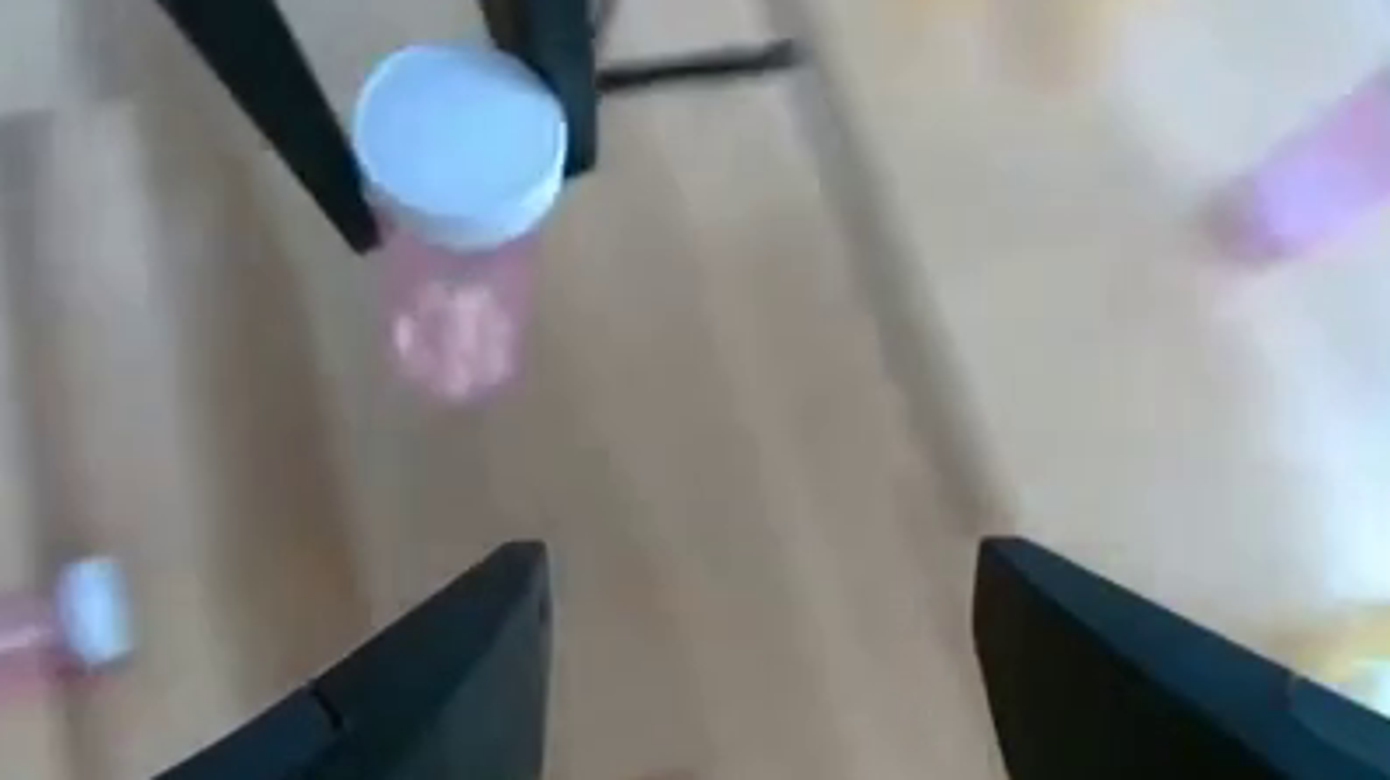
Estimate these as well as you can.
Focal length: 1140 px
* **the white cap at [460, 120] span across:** 0.027 meters
